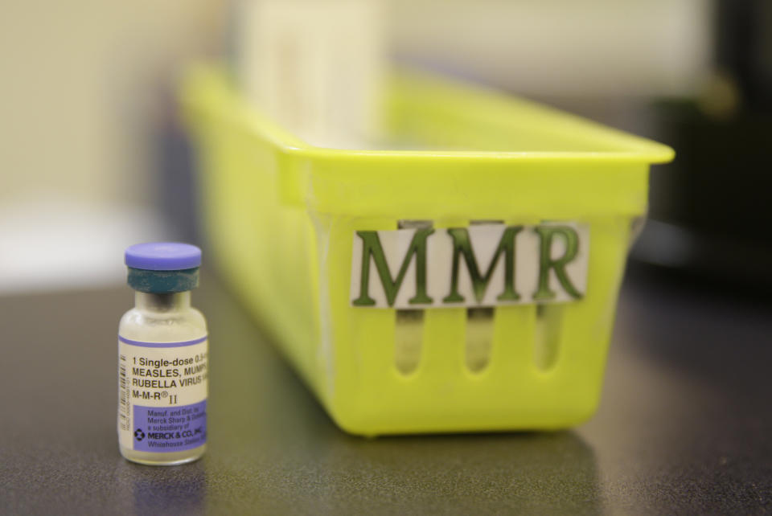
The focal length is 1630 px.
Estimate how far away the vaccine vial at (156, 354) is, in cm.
30.3
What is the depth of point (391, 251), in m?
0.318
